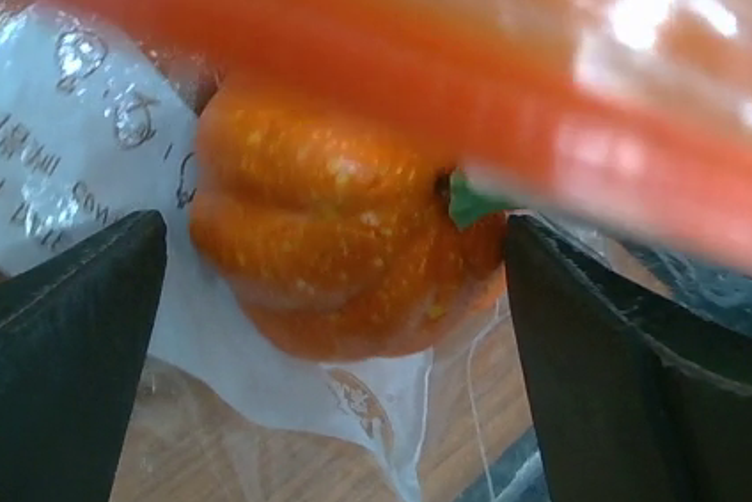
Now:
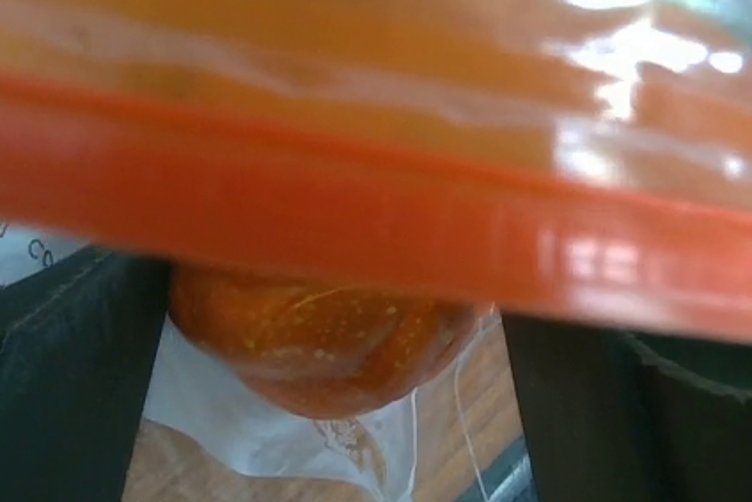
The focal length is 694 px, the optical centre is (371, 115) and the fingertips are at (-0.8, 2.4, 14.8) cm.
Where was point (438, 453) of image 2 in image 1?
[447, 432]
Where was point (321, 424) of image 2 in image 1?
[335, 387]
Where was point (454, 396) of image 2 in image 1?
[465, 380]
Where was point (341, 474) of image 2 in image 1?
[351, 436]
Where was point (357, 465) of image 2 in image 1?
[366, 431]
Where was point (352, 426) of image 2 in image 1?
[364, 395]
